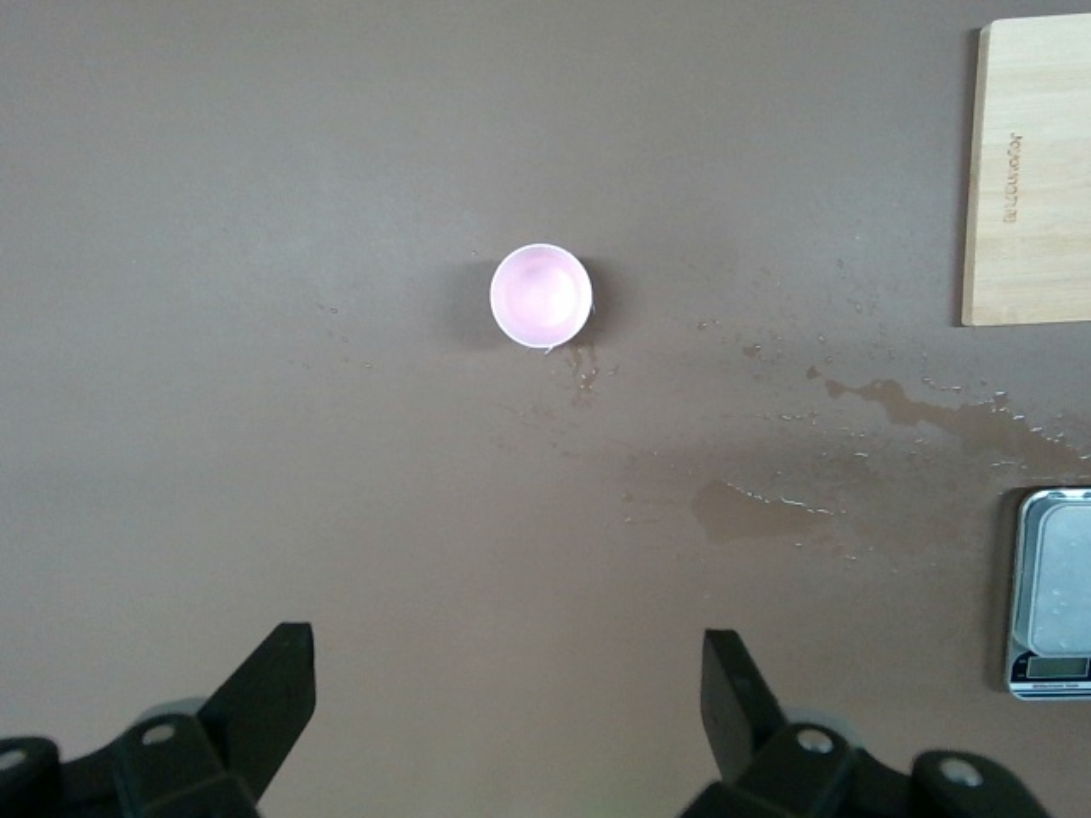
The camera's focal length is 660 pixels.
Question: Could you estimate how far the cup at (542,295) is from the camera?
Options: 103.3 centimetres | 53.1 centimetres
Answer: 53.1 centimetres

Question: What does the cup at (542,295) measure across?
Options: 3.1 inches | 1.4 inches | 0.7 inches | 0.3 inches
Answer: 3.1 inches

